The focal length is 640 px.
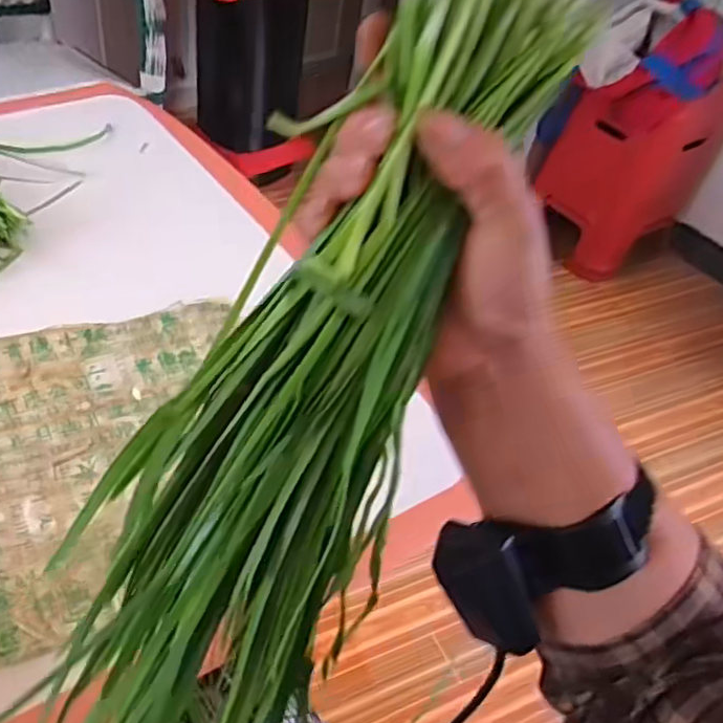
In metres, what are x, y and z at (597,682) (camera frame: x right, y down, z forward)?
(0.113, 0.156, 0.310)

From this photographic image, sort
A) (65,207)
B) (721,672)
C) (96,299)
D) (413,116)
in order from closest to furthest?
(413,116)
(721,672)
(96,299)
(65,207)

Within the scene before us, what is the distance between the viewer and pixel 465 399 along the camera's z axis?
28.2 centimetres

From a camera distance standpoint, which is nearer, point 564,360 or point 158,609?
point 158,609

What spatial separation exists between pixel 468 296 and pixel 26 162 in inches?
27.10

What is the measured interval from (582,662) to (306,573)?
0.154 metres

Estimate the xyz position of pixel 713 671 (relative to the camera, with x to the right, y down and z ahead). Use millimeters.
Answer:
(149, 134, 282)

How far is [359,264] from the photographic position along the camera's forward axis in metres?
0.228

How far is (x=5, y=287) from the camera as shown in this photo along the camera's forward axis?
0.593 meters

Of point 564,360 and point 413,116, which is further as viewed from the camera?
point 564,360

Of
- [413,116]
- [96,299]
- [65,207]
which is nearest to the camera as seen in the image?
[413,116]

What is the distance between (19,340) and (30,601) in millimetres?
248

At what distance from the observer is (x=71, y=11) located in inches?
75.56

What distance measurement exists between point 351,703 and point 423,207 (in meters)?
1.101

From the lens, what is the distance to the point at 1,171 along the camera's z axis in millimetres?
728

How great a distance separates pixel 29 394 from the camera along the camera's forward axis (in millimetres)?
508

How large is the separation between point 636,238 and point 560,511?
5.625 feet

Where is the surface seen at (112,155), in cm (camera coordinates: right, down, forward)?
(-30.2, -24.4, 78.7)

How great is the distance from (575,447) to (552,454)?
0.035ft

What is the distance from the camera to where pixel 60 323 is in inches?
22.57

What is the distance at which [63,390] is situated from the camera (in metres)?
0.517

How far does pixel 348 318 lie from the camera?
0.760 feet

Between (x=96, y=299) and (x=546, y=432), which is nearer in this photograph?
(x=546, y=432)
